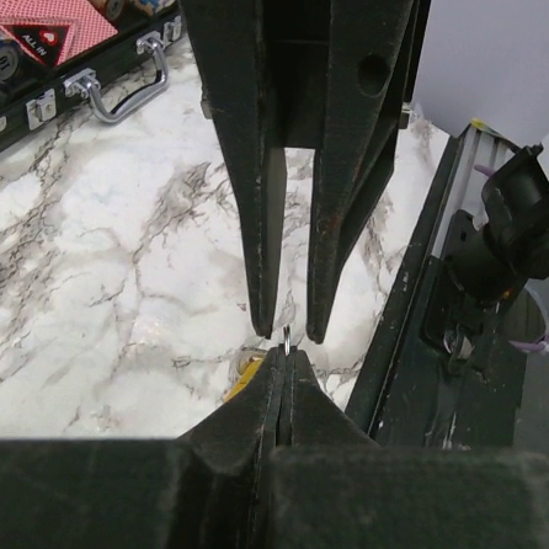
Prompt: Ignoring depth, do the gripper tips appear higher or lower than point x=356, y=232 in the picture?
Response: Lower.

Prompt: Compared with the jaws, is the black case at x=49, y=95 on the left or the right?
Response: Left.

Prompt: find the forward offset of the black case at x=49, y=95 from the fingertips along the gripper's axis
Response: 27.4cm.

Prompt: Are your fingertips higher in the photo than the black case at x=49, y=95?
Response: No.

